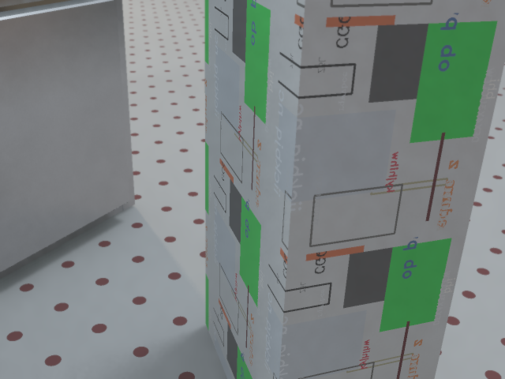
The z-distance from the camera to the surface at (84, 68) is 12.5 in.
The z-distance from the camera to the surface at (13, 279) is 12.8 in.
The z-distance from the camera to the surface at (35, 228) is 12.6 in.
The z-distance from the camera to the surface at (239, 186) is 8.3 in.
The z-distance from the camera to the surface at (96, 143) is 13.4 in.
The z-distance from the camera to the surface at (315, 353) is 7.6 in.
